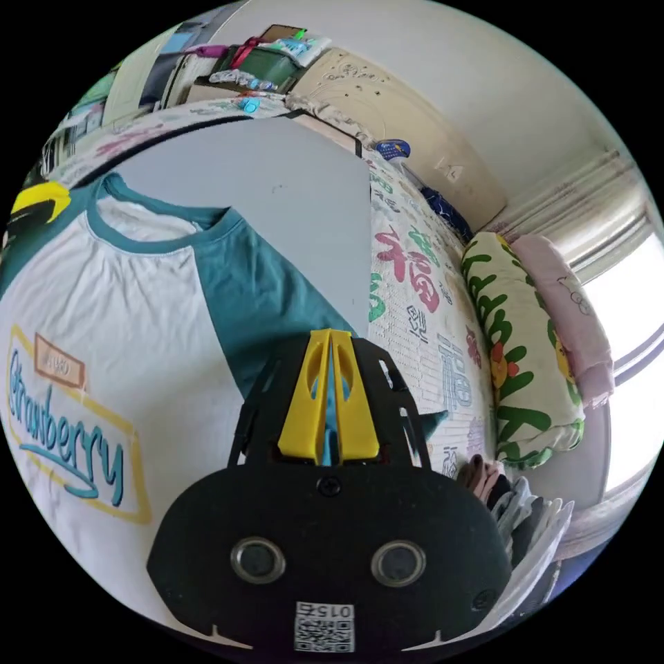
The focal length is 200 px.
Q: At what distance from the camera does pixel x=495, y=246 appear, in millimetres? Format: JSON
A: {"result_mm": 776}
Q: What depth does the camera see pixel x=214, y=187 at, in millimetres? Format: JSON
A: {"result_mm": 189}
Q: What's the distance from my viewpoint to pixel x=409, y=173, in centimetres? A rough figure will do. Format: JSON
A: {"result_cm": 139}
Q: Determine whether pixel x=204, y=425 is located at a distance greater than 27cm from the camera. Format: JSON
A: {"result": false}
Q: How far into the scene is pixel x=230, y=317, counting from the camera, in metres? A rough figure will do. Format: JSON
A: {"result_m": 0.16}
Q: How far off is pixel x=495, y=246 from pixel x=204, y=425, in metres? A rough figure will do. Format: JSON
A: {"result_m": 1.30}
